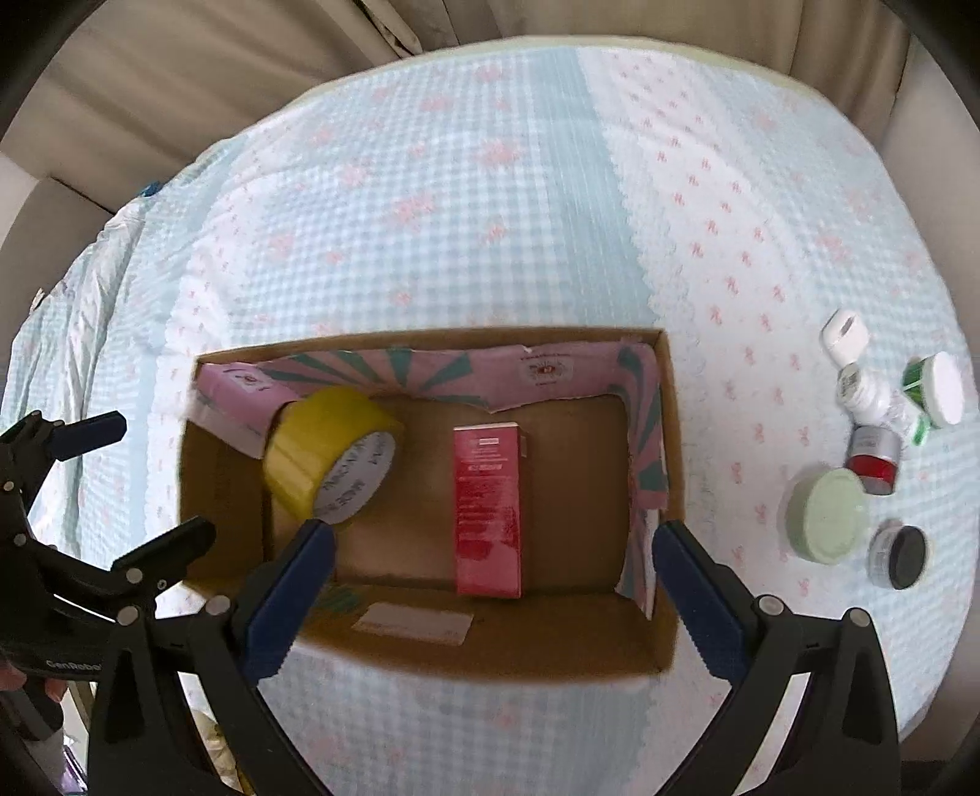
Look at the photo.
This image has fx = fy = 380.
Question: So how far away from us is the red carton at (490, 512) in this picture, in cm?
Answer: I'd estimate 21.5 cm.

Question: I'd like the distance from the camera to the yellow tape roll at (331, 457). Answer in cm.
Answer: That's 19.1 cm.

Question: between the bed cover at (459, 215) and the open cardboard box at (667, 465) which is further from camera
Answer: Farther: the bed cover

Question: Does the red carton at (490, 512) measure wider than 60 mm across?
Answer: no

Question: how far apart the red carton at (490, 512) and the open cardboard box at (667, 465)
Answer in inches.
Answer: Around 4.2 in, point to point.

